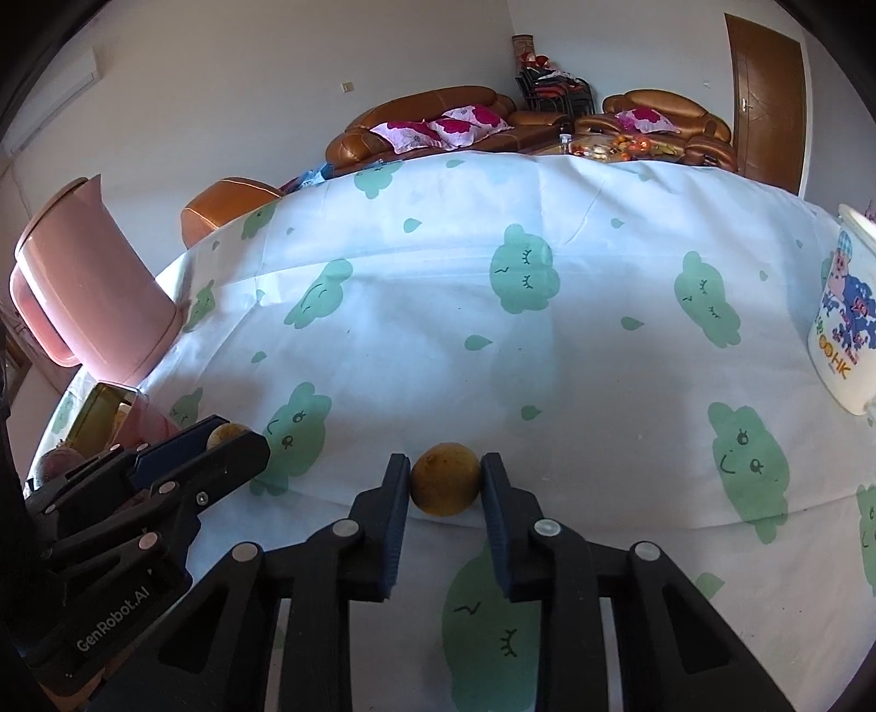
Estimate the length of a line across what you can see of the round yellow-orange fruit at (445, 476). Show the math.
True span ≈ 2.5 cm
Edges: (445, 442), (445, 516)
Span in pixels = 516 - 442 = 74 px
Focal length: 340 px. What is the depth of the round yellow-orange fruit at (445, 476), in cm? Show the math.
Distance from the camera = focal length · true span / span in pixels = 340 · 2.5 / 74 = 11.5 cm
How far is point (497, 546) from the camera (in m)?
0.081
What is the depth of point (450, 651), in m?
0.084
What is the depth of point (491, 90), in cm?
242.0
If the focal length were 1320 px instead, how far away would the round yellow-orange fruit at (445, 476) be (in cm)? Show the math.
Distance from the camera = focal length · true span / span in pixels = 1320 · 2.5 / 74 = 44.6 cm
